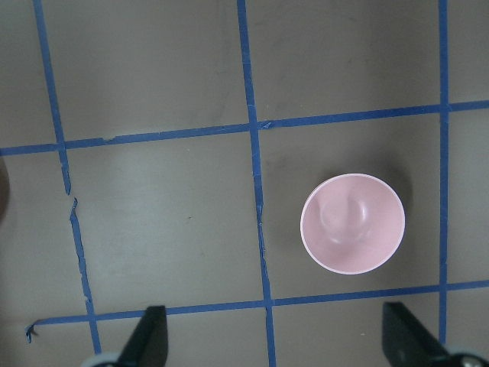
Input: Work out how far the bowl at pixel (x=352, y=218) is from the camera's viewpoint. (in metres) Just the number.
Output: 0.458
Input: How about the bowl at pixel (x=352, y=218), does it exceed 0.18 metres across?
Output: No
